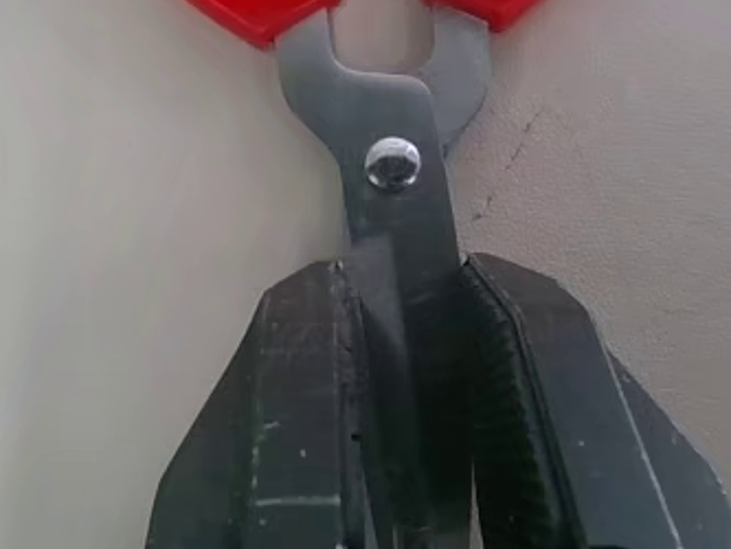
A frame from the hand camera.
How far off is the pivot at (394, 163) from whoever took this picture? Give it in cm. Roughly 9.8 centimeters
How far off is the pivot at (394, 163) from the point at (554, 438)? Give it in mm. Roughly 42 millimeters
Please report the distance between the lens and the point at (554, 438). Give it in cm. Roughly 6.7 centimeters
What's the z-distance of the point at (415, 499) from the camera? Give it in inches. Roughly 3.7 inches
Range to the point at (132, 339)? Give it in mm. Roughly 106 millimeters
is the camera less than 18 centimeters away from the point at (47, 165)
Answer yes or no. Yes
